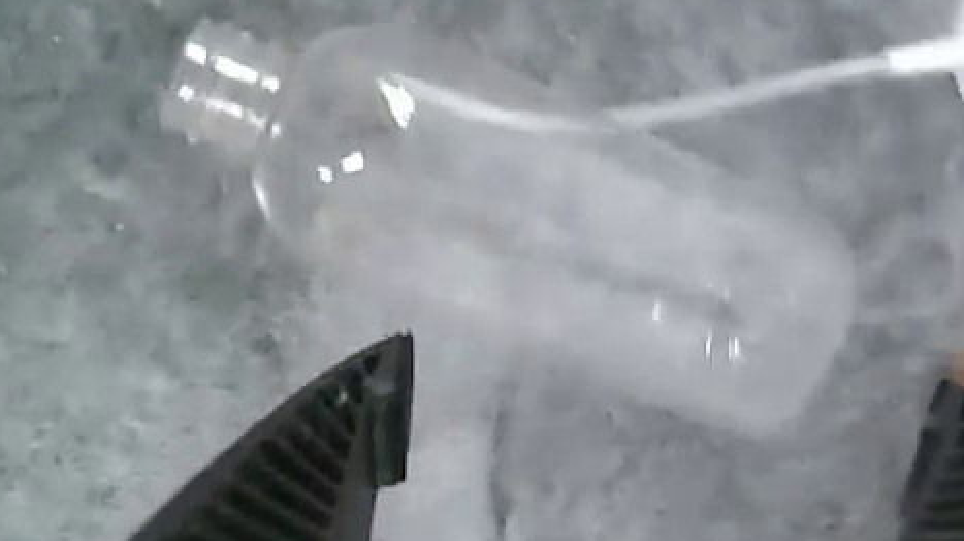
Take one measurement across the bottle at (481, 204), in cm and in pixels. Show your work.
Real size ≈ 13.8 cm
Edges: (179, 63), (827, 367)
Apparent size = √((827 − 179)² + (367 − 63)²) = 716 px
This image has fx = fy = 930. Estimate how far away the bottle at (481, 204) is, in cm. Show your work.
Depth = focal length × real size / apparent size = 930 × 13.8 / 716 = 17.9 cm
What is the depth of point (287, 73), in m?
0.16
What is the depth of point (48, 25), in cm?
15.5
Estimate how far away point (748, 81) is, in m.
0.17
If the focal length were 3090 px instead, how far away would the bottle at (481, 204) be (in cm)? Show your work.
Depth = focal length × real size / apparent size = 3090 × 13.8 / 716 = 59.6 cm
